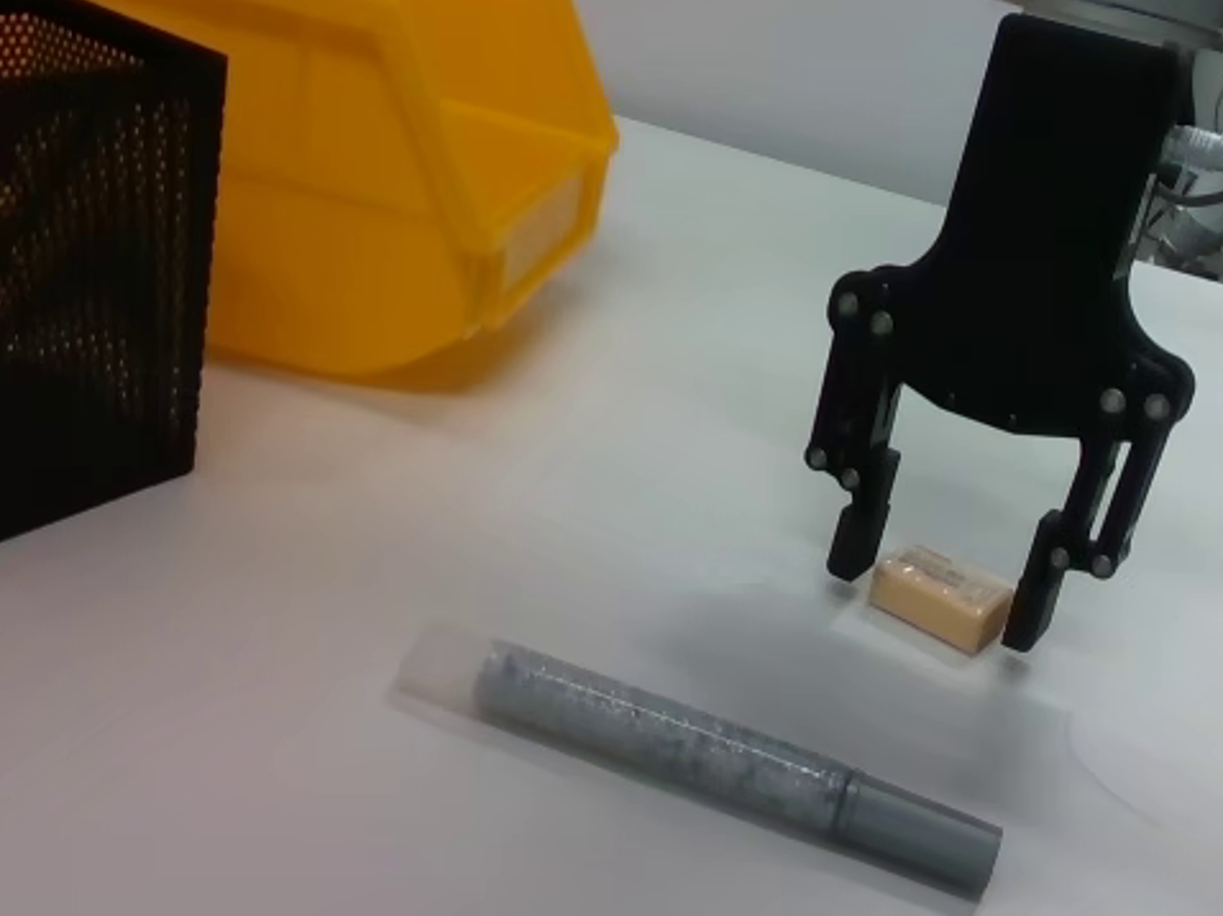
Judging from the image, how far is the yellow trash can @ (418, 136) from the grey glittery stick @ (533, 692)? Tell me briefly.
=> Roughly 0.167 m.
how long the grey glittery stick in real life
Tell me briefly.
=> 0.113 m or so.
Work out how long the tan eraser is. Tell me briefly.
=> Looks like 0.036 m.
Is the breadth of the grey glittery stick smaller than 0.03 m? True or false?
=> True
